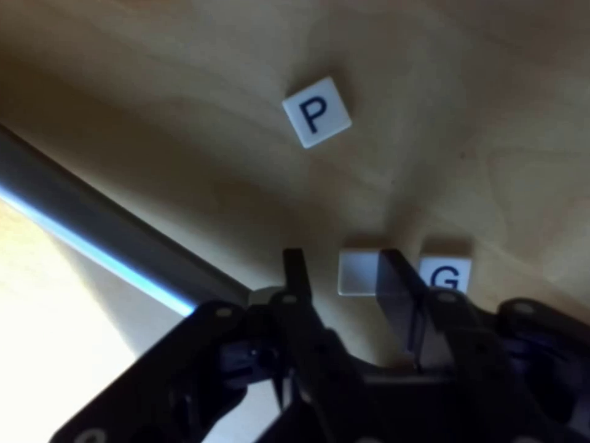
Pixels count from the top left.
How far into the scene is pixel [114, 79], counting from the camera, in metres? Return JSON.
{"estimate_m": 0.159}
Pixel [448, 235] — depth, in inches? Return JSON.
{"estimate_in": 6.9}
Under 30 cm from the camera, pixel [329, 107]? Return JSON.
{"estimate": true}
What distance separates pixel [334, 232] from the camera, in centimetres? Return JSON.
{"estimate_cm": 17.6}
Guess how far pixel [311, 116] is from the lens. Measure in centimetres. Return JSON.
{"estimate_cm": 15.9}
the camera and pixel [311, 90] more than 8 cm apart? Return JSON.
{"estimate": true}
